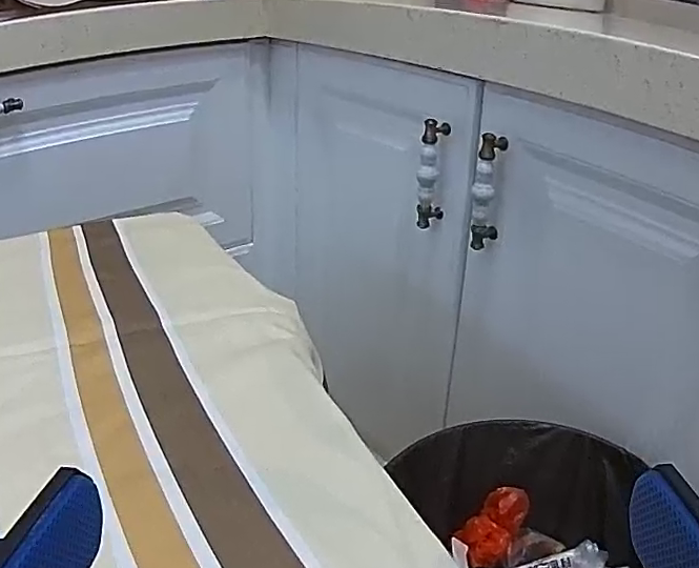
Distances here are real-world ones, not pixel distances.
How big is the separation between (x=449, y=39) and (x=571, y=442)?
392 millimetres

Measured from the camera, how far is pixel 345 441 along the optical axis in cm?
30.5

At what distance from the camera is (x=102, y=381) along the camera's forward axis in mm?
342

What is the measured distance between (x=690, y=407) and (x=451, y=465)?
0.219 metres

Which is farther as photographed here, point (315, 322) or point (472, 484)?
point (315, 322)

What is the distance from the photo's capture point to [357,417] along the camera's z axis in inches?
37.99

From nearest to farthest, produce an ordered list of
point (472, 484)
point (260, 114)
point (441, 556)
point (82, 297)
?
point (441, 556) → point (82, 297) → point (472, 484) → point (260, 114)

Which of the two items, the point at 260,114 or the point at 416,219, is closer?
the point at 416,219

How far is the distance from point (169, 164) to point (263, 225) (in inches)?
7.54

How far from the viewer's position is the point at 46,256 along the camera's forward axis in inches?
19.16

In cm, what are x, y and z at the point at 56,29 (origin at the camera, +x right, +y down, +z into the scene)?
(-34.8, -30.1, 67.1)

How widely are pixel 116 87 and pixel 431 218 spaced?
43.3 centimetres

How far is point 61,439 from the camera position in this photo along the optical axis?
29.6 centimetres

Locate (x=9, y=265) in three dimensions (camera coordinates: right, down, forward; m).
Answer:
(-0.273, -0.016, 0.472)

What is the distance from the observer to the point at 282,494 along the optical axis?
0.273m

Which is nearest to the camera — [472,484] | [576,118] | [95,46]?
[576,118]

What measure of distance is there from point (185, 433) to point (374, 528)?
0.107 meters

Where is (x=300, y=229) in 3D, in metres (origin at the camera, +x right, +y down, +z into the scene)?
(-0.072, -0.079, 0.942)

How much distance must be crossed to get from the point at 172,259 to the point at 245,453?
0.751 ft

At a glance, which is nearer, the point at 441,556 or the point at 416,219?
the point at 441,556

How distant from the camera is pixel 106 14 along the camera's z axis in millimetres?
700

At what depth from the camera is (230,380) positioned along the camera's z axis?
346 mm

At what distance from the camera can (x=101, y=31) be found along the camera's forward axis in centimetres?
70.7
